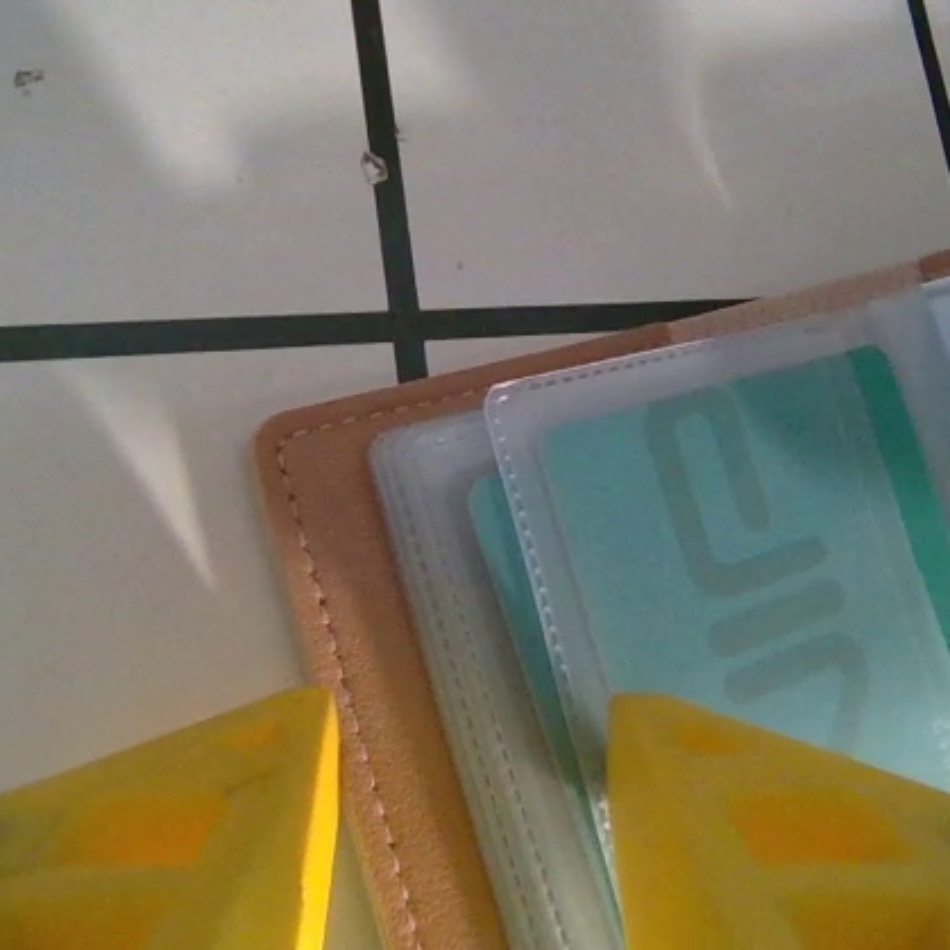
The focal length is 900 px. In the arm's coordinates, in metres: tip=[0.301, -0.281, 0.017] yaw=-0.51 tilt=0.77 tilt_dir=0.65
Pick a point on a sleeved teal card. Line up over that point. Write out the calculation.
Sleeved teal card: at (760, 552)
Spot straight below the gripper: (447, 730)
Error right in the picture ≈ 0.039 m
Error up in the picture ≈ 0.021 m
Picture right, in the arm's axes = (cos(yaw), sin(yaw)) = (cos(-0.51), sin(-0.51)) = (0.873, -0.488)
Picture up, in the arm's axes = (-sin(yaw), cos(yaw)) = (0.488, 0.873)
Move = error right * picture right + error up * picture up = 0.039 * (0.873, -0.488) + 0.021 * (0.488, 0.873) = (0.044, -0.001) m
Target = tip + move = (0.301, -0.281) + (0.044, -0.001) = (0.345, -0.282) m
Distance to move = sqrt(0.044^2 + (-0.001)^2) = 0.044 m
Lined up to begin with (within 0.02 m)? 0.044 >= 0.02, so no
